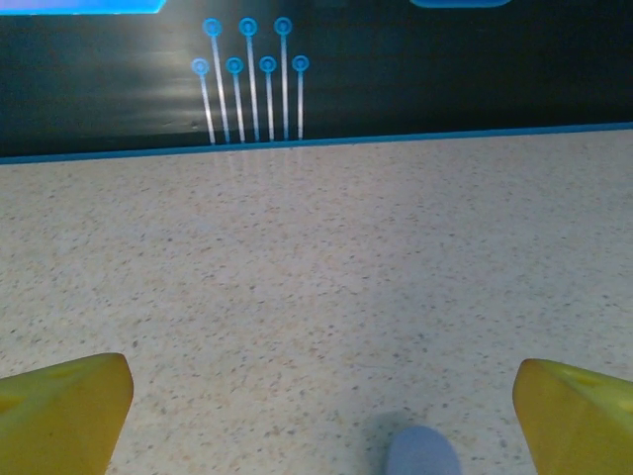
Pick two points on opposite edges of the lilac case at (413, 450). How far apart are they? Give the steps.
True size: about 3.8 cm
Edges: (388, 450), (454, 450)
Size in the image = 454 - 388 = 66 px
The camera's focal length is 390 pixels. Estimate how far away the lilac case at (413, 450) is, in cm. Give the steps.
Depth = focal length * true size / size in the image = 390 * 3.8 / 66 = 22.5 cm
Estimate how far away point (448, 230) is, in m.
0.373
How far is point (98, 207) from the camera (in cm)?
38.2
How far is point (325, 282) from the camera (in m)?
0.325
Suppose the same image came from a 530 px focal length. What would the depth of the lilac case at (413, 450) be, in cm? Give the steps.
Depth = focal length * true size / size in the image = 530 * 3.8 / 66 = 30.5 cm
